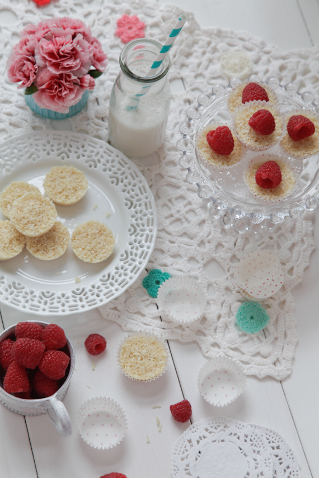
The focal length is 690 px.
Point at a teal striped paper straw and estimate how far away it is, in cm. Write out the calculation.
Location: (159, 60)
Edge pixels: (130, 109), (185, 15)
Apparent size = sqrt((185 - 130)**2 + (109 - 15)**2) = 109 px
Physical size ~ 10.1 cm
Distance = focal length * physical size / apparent size = 690 * 10.1 / 109 = 63.9 cm
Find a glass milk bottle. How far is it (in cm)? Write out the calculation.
Location: (140, 100)
Edge pixels: (134, 156), (144, 39)
Apparent size = sqrt((144 - 134)**2 + (156 - 39)**2) = 117 px
Physical size ~ 11.9 cm
Distance = focal length * physical size / apparent size = 690 * 11.9 / 117 = 70.2 cm
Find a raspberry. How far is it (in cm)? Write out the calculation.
Location: (28, 352)
Edge pixels: (13, 345), (41, 357)
Apparent size = sqrt((41 - 13)**2 + (357 - 345)**2) = 30 px
Physical size ~ 2.8 cm
Distance = focal length * physical size / apparent size = 690 * 2.8 / 30 = 64.4 cm
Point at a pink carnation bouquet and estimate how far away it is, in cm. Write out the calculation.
Location: (56, 62)
Edge pixels: (12, 81), (98, 41)
Apparent size = sqrt((98 - 12)**2 + (81 - 41)**2) = 95 px
Physical size ~ 9.6 cm
Distance = focal length * physical size / apparent size = 690 * 9.6 / 95 = 69.7 cm
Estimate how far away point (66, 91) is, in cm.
69.6
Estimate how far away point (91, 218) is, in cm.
72.9
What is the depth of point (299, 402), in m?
0.709
